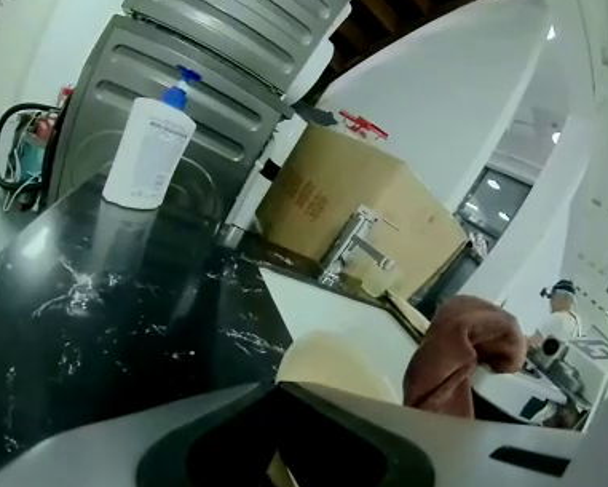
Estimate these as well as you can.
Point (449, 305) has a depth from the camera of 178 mm.
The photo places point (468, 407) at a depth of 136 mm.
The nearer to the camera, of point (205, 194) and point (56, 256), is point (56, 256).
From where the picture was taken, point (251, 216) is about 1226 mm away.
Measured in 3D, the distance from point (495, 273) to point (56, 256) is 2027 mm.
